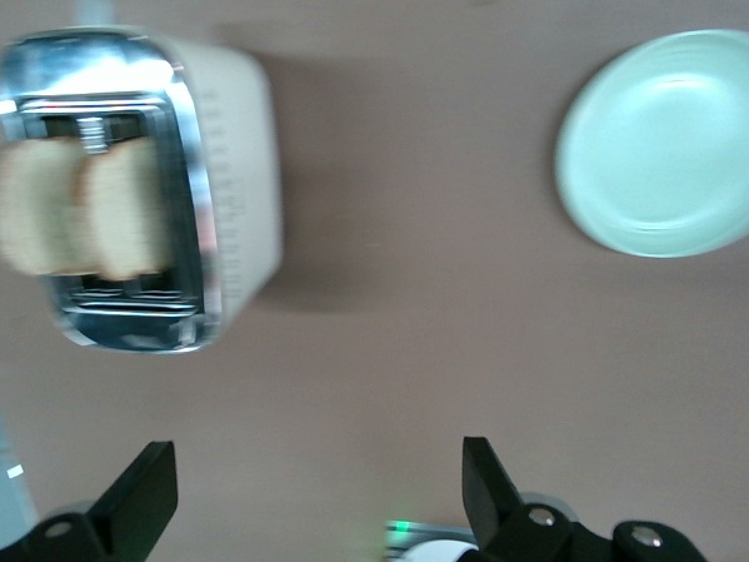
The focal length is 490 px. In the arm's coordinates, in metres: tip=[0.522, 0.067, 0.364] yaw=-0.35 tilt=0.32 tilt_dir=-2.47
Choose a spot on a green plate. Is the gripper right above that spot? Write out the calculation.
Green plate: at (653, 168)
Spot straight below the gripper: (402, 202)
Error right in the image ≈ 0.237 m
Error up in the image ≈ 0.039 m
Image right, in the arm's axes = (cos(yaw), sin(yaw)) = (cos(-0.35), sin(-0.35)) = (0.939, -0.343)
Image up, in the arm's axes = (-sin(yaw), cos(yaw)) = (0.343, 0.939)
Move = error right × image right + error up × image up = 0.237 × (0.939, -0.343) + 0.039 × (0.343, 0.939) = (0.236, -0.045) m
Goal = tip + move = (0.522, 0.067) + (0.236, -0.045) = (0.758, 0.022) m
Distance to move = √(0.236² + (-0.045)²) = 0.240 m
Lined up (within 0.02 m)? 0.240 ≥ 0.02, so no
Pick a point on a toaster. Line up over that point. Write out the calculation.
Toaster: at (105, 86)
Spot straight below the gripper: (402, 202)
Error right in the image ≈ -0.189 m
Error up in the image ≈ 0.118 m
Image right, in the arm's axes = (cos(yaw), sin(yaw)) = (cos(-0.35), sin(-0.35)) = (0.939, -0.343)
Image up, in the arm's axes = (-sin(yaw), cos(yaw)) = (0.343, 0.939)
Move = error right × image right + error up × image up = -0.189 × (0.939, -0.343) + 0.118 × (0.343, 0.939) = (-0.137, 0.176) m
Goal = tip + move = (0.522, 0.067) + (-0.137, 0.176) = (0.385, 0.243) m
Distance to move = √((-0.137)² + 0.176²) = 0.223 m
Lined up before the move (within 0.02 m)? 0.223 ≥ 0.02, so no
